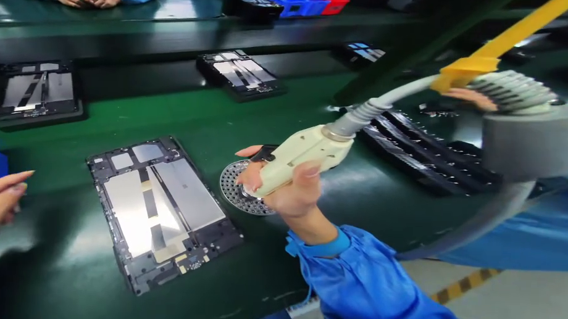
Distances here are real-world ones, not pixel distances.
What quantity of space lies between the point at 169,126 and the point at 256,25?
0.79m

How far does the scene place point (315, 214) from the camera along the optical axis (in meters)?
0.26

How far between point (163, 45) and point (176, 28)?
0.313ft

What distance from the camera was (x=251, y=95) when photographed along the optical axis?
471mm

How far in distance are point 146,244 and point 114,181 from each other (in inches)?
4.74

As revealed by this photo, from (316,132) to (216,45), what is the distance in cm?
90.3

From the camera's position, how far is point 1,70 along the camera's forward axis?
18.8 centimetres

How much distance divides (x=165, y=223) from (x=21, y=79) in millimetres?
517

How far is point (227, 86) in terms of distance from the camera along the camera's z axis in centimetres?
46.9

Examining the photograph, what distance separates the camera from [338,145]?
0.17m

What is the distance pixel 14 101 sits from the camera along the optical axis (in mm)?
183

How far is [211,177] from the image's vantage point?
309mm

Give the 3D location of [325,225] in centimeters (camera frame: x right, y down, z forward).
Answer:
(3.7, 9.2, 26.5)

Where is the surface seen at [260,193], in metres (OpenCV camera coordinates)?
(-0.026, 0.054, 0.252)

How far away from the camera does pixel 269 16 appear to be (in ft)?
2.54

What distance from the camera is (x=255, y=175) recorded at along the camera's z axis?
9.47 inches

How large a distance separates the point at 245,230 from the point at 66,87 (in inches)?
19.98

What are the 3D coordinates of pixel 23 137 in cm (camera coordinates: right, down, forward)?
(-42.2, -4.0, 18.0)
